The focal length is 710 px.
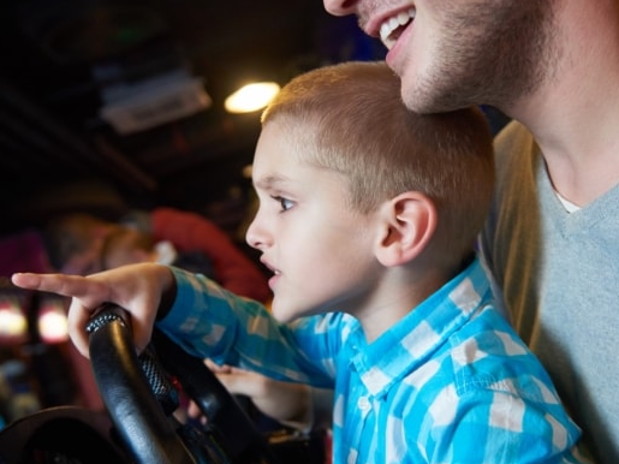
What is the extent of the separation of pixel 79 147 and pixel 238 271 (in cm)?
225

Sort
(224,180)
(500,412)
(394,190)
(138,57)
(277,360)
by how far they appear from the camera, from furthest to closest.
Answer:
(224,180)
(138,57)
(277,360)
(394,190)
(500,412)

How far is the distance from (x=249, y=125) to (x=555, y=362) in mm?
5686

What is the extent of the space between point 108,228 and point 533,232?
11.0 feet

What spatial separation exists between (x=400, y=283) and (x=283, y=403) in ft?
1.33

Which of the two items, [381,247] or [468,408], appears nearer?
[468,408]

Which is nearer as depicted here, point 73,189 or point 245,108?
point 245,108

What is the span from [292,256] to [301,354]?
0.32 metres

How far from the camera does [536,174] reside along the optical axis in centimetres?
110

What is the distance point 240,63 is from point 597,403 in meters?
4.41

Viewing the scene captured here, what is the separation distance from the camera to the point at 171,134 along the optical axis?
650 cm

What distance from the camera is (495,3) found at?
90 centimetres

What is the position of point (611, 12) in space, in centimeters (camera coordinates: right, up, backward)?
(40, 29, -93)

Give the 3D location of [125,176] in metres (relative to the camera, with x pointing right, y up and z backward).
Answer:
(-1.68, 0.52, -6.62)

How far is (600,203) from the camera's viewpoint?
2.98 feet

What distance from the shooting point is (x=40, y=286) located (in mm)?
877

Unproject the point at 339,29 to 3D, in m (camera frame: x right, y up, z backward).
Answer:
(0.14, 0.96, -3.35)

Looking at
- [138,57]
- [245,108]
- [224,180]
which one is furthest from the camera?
[224,180]

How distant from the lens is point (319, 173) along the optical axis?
3.45 ft

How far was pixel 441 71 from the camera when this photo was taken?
0.93 meters

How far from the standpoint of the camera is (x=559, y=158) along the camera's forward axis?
3.35 ft

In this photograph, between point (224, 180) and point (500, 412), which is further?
point (224, 180)

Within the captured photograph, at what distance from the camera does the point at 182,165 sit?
732cm
